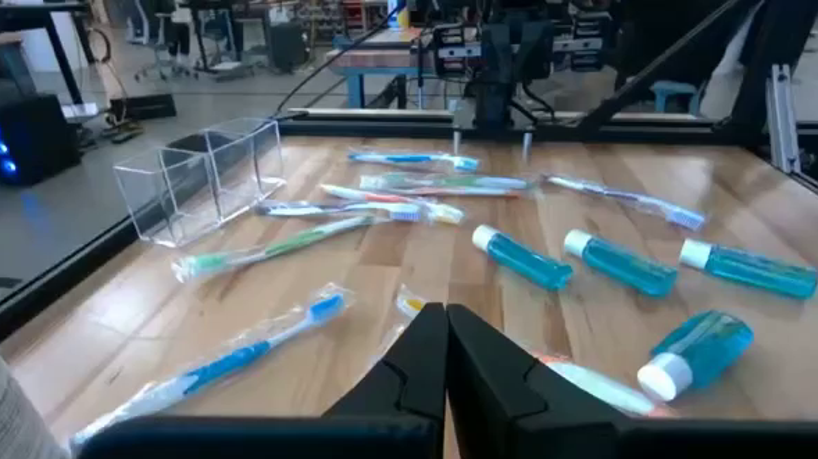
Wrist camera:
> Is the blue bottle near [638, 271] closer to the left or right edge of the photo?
right
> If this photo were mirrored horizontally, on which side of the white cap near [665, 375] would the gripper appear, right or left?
right
